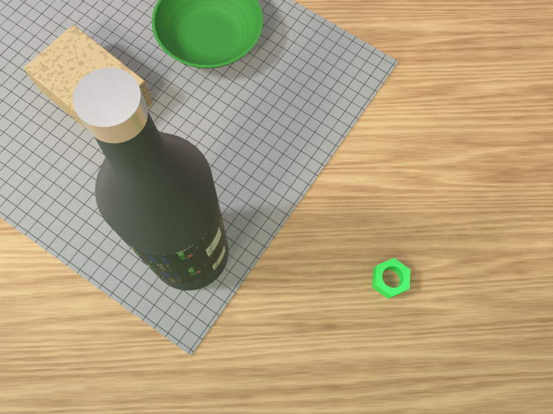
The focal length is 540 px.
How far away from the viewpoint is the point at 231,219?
0.54m

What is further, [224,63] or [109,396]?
[224,63]

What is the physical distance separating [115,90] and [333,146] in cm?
35.0

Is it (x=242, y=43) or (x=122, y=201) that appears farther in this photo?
(x=242, y=43)

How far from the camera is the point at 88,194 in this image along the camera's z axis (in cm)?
54.4

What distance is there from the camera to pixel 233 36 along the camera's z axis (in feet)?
1.98

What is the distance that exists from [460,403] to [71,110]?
460 mm

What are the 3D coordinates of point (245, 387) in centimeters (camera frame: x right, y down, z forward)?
(-2.9, 16.4, 49.4)

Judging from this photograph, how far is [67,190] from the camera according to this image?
1.788 feet

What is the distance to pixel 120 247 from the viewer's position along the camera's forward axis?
1.735 ft

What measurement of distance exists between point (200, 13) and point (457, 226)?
36.3 centimetres

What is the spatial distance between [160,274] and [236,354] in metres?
0.11

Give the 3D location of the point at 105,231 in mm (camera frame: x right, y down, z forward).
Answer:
(-168, 24, 533)

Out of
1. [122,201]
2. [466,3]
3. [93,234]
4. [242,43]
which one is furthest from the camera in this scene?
[466,3]

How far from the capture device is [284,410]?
489 millimetres

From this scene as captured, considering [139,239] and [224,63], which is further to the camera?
[224,63]

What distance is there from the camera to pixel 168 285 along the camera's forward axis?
51.8 centimetres

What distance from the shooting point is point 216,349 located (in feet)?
1.65

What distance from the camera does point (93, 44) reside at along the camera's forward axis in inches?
21.50

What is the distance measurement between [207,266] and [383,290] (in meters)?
0.17

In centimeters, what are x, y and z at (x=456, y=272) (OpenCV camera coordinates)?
(17.6, 6.5, 53.3)

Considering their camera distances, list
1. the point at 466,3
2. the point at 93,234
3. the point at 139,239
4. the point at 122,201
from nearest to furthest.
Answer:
the point at 122,201 < the point at 139,239 < the point at 93,234 < the point at 466,3

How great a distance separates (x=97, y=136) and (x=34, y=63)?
1.129 feet
